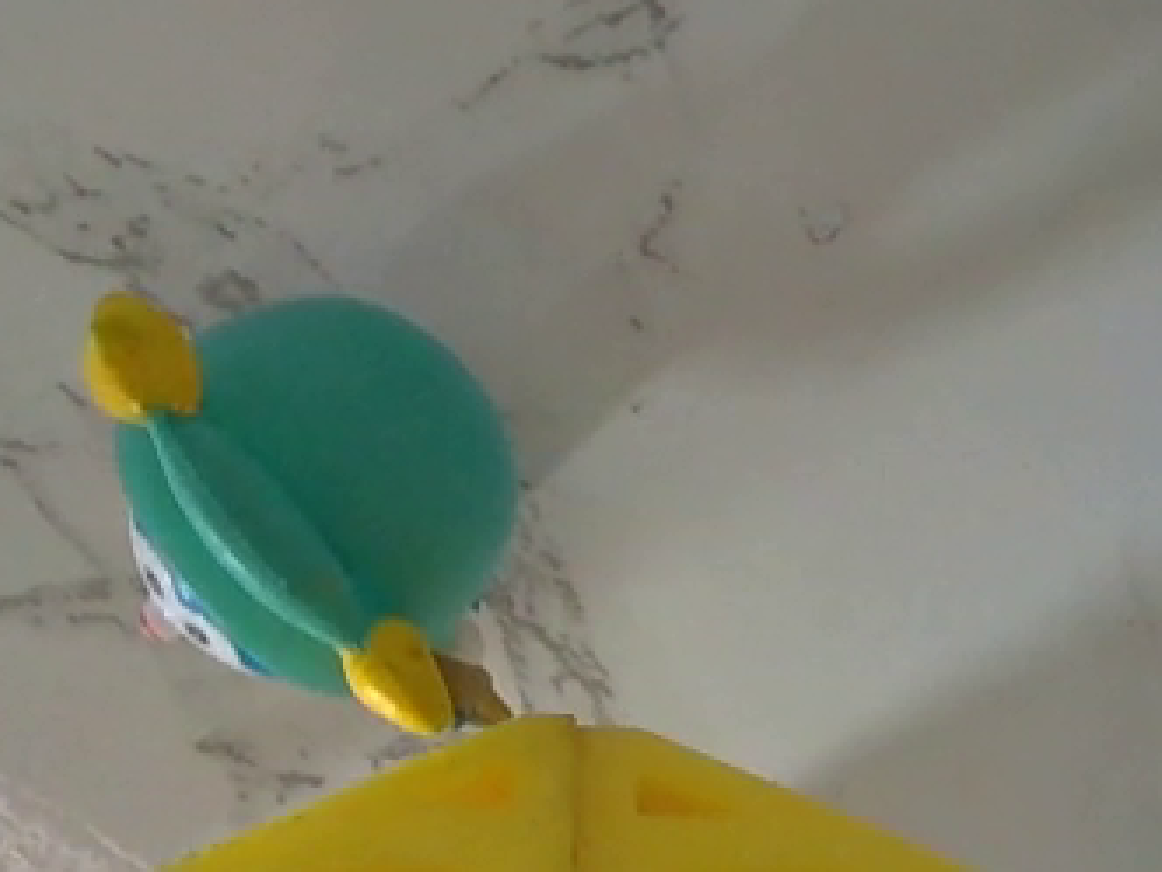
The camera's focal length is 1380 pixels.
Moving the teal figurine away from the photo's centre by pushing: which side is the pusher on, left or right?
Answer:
Right
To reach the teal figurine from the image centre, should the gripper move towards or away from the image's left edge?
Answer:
Towards
